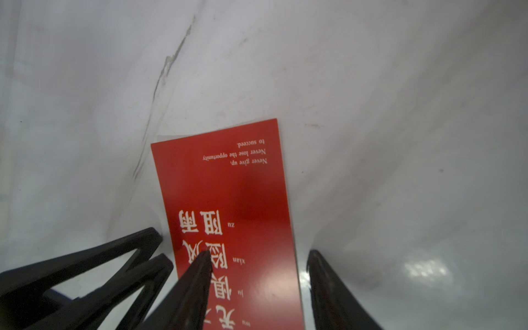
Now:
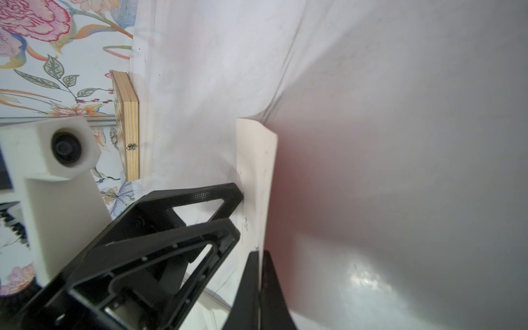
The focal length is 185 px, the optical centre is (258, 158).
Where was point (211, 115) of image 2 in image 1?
[87, 172]
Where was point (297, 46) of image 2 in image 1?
[149, 133]
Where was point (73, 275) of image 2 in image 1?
moved
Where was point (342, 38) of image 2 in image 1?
[172, 136]
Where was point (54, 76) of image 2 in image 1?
out of view
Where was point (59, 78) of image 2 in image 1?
out of view
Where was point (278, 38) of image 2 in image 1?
[137, 125]
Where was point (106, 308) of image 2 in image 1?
out of view
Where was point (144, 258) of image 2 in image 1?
moved
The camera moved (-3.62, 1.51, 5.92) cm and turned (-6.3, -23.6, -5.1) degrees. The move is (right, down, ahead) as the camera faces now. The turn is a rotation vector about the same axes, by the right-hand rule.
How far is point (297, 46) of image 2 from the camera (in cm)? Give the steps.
In image 1: (149, 133)
Lens distortion: small, but non-square pixels can throw off triangulation
Depth ≈ 9.2 cm
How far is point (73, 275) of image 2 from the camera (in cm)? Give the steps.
In image 1: it moved, so can't triangulate
Depth ≈ 8.1 cm
